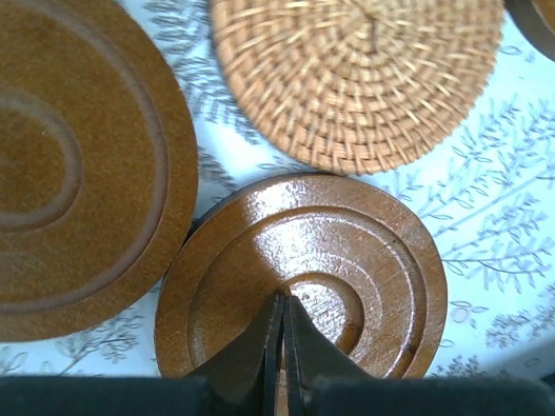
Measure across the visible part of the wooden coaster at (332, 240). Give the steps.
True span ≈ 9.9 cm
Edge pixels: (168, 275), (444, 276)
Apparent span = √((444 − 168)² + (276 − 275)²) = 276 px
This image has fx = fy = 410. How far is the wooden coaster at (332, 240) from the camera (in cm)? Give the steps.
Depth = focal length × true span / apparent span = 410 × 9.9 / 276 = 14.7 cm
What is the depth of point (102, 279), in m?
0.130
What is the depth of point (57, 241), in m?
0.125
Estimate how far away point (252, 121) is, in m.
0.129
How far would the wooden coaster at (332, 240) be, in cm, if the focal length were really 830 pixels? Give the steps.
Depth = focal length × true span / apparent span = 830 × 9.9 / 276 = 29.8 cm
